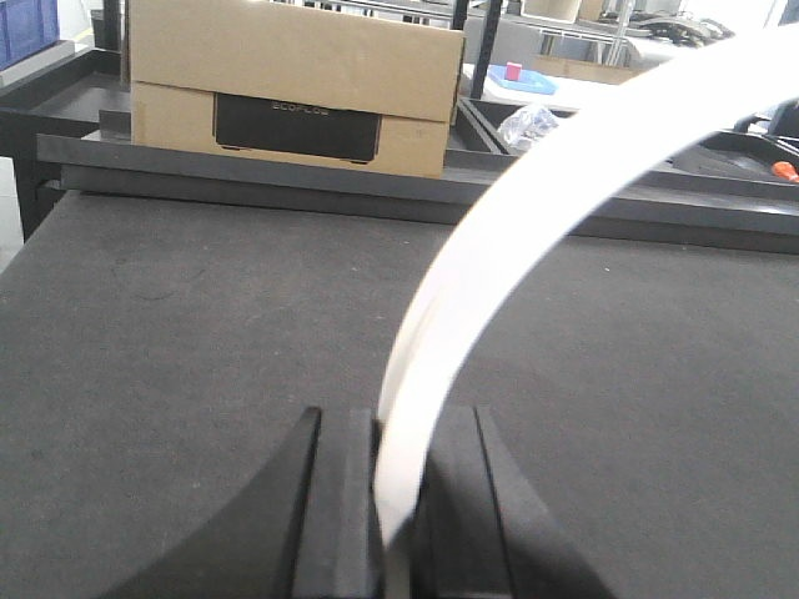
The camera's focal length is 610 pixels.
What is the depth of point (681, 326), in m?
0.828
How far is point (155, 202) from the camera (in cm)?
90.4
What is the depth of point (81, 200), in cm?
88.3
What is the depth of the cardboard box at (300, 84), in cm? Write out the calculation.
Real size ≈ 45.2 cm
Endpoints: (131, 65), (453, 101)
Apparent size = √((453 - 131)² + (101 - 65)²) = 324 px
Distance = focal length · real size / apparent size = 610 · 45.2 / 324 = 85.1 cm
